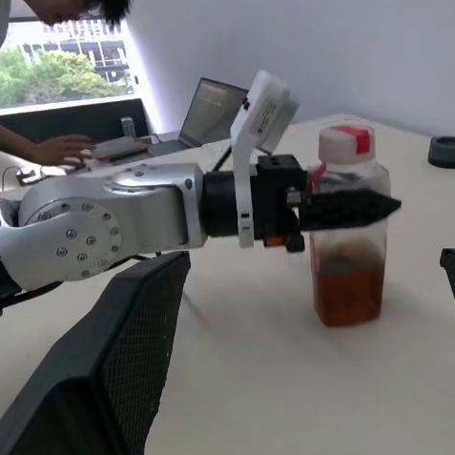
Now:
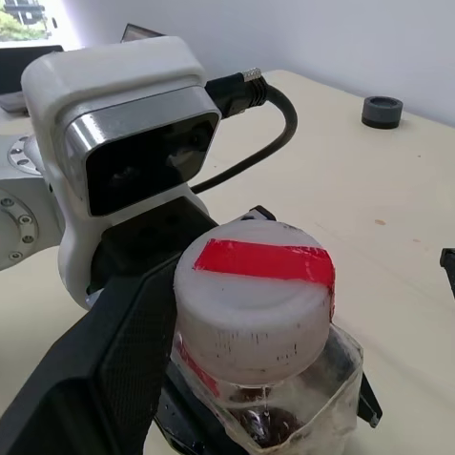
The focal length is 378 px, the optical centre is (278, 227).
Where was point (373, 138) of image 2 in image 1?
[439, 177]
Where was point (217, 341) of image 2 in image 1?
moved
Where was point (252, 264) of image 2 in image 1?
moved
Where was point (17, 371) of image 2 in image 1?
hidden
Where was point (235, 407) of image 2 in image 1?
moved
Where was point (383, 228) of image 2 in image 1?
out of view
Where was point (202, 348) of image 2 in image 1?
moved
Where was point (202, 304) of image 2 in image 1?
moved
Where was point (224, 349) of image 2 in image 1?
moved
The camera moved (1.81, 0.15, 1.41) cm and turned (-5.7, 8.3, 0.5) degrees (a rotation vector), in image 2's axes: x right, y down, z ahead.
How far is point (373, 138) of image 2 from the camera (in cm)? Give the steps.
In image 1: (439, 177)
Lens distortion: small
Without the rotation = (439, 177) rotated by (5.7, -8.3, -0.5) degrees = (379, 140)
Disparity in x = 379 - 373 = 6 px, too small to triangulate
Estimated depth ≈ 57.7 cm
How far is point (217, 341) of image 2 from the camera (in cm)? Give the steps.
In image 1: it moved, so can't triangulate
Estimated depth ≈ 8.7 cm
